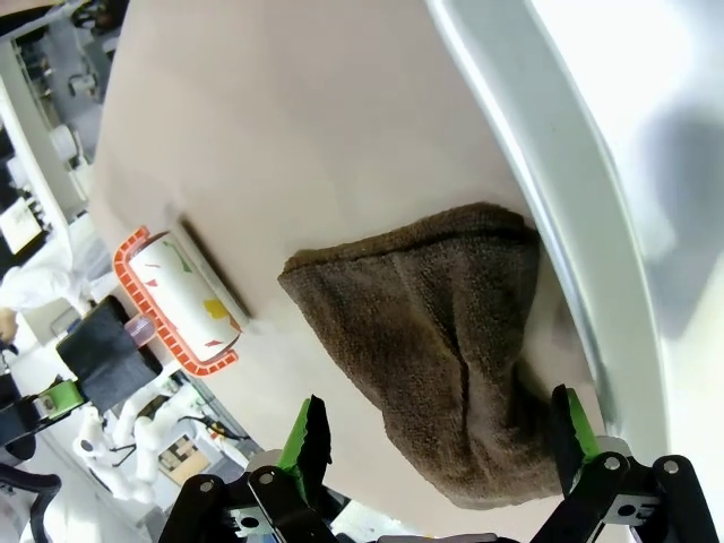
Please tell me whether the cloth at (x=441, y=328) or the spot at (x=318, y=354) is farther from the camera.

the spot at (x=318, y=354)

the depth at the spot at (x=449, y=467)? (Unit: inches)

7 in

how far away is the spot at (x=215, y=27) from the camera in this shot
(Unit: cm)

16 cm

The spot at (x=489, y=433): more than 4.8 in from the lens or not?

yes

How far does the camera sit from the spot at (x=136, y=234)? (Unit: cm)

29 cm

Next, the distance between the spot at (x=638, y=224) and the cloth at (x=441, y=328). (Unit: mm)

86 mm

